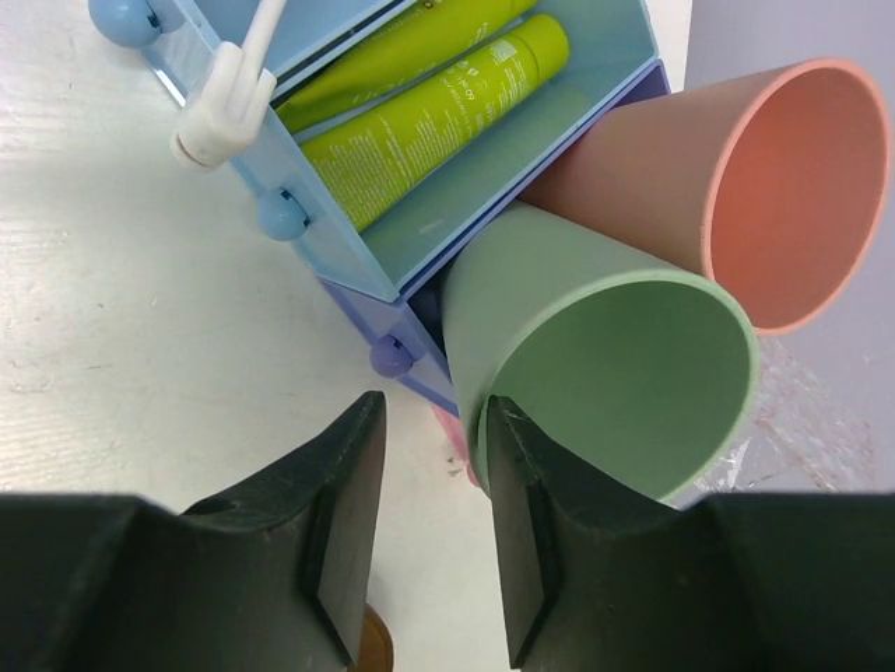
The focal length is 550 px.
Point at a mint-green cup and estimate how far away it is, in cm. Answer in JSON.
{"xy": [602, 364], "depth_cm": 20.8}
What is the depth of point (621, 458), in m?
0.187
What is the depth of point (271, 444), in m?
0.255
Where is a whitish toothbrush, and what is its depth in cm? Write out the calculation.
Location: (231, 98)
Edges: (207, 71), (271, 94)
Size in the image = sqrt((271 - 207)**2 + (94 - 71)**2) = 68 px
True size ~ 1.6 cm
Distance from the camera = focal length * true size / size in the image = 550 * 1.6 / 68 = 12.9 cm
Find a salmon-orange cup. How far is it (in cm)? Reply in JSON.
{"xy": [783, 184], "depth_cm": 21.5}
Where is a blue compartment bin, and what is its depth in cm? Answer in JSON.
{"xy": [351, 238], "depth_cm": 17.4}
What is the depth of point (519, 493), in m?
0.084
